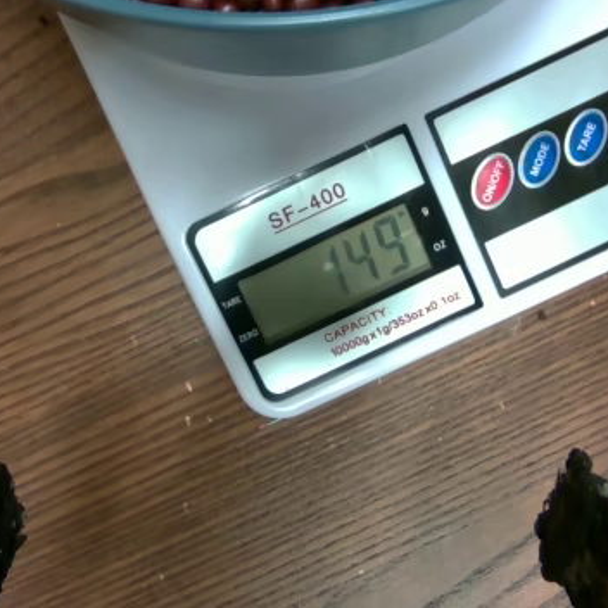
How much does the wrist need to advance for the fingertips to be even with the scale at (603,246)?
8.0 centimetres
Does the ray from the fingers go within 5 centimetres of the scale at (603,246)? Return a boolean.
False
